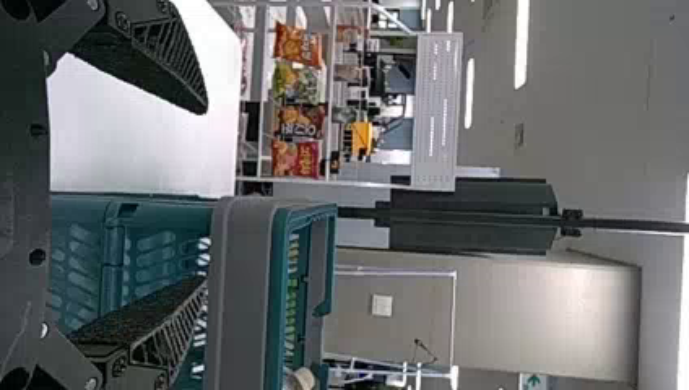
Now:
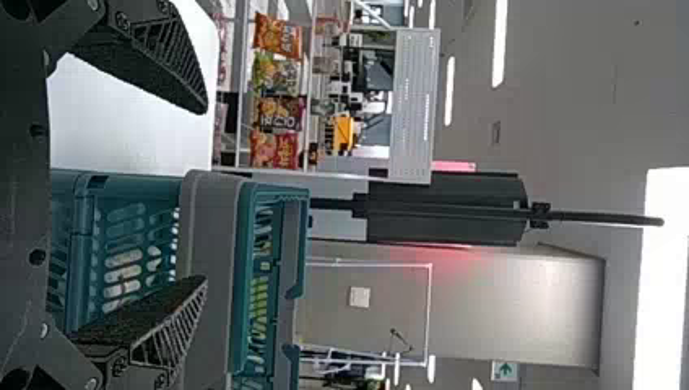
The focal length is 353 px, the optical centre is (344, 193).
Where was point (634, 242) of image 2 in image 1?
[674, 250]
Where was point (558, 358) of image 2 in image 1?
[592, 371]
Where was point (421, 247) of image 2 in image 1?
[446, 255]
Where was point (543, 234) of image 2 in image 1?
[575, 242]
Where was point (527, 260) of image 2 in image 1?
[558, 269]
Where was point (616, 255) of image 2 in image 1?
[654, 263]
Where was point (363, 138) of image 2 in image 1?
[381, 143]
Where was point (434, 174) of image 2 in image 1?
[458, 181]
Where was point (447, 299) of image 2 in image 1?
[473, 308]
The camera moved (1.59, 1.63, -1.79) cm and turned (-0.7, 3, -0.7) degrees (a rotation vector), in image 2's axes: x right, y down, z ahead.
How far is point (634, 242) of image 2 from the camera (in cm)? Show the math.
In image 1: (674, 250)
Lens distortion: small
Corrected for the turn = (674, 250) rotated by (0.7, -3, 0.7) degrees = (640, 247)
Parallax in x = 640 - 634 = 6 px, too small to triangulate
Estimated depth ≈ 200.3 cm
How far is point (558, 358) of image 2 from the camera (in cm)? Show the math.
In image 1: (592, 371)
Lens distortion: small
Corrected for the turn = (592, 371) rotated by (0.7, -3, 0.7) degrees = (562, 362)
Parallax in x = 562 - 558 = 4 px, too small to triangulate
Estimated depth ≈ 221.1 cm
